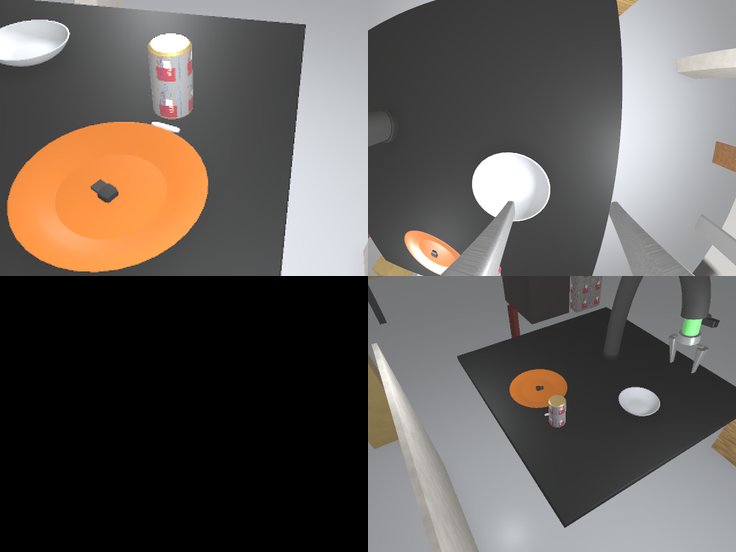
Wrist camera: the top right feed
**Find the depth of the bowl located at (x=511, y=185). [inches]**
14.2 in or so.

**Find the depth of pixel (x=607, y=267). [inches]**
62.0 in or so.

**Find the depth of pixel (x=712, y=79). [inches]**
48.9 in or so.

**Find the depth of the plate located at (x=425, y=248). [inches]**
14.8 in or so.

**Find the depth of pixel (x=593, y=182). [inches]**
15.3 in or so.

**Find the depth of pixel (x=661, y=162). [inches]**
52.2 in or so.

